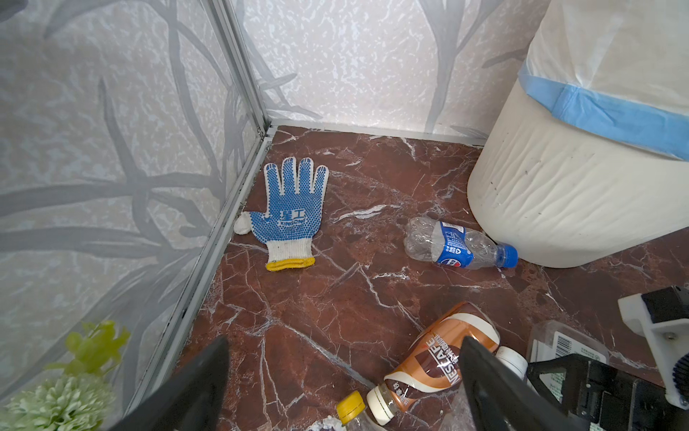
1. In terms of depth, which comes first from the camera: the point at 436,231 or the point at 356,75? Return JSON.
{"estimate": "point at 436,231"}
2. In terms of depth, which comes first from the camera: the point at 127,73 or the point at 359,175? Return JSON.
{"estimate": "point at 127,73"}
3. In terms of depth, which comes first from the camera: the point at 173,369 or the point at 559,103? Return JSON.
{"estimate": "point at 559,103"}
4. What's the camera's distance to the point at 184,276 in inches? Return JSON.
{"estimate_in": 16.6}
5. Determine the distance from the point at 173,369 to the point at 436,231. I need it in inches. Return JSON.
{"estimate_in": 15.8}
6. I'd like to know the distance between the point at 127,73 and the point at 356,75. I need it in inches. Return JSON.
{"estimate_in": 13.8}
